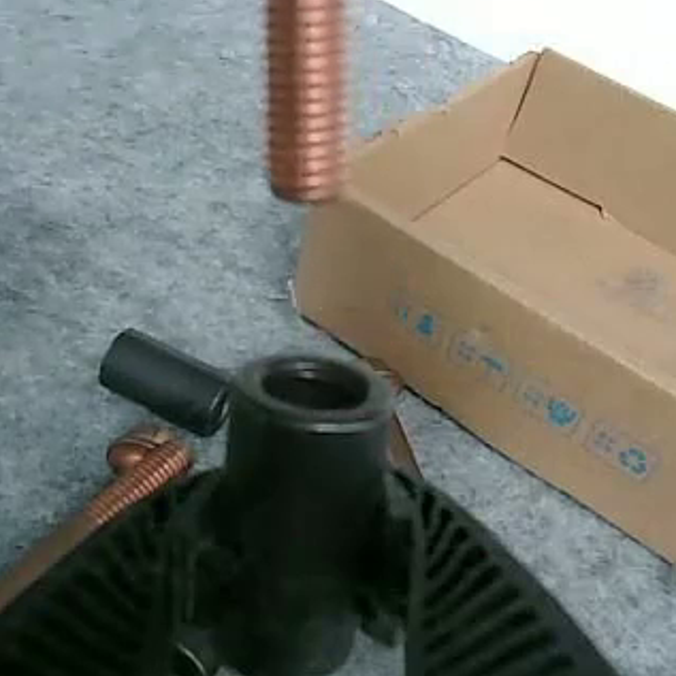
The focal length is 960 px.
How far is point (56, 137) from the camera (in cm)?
34.6
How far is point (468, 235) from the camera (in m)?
0.35
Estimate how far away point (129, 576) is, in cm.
9.9
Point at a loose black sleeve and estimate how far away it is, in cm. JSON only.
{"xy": [163, 378], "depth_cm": 25.4}
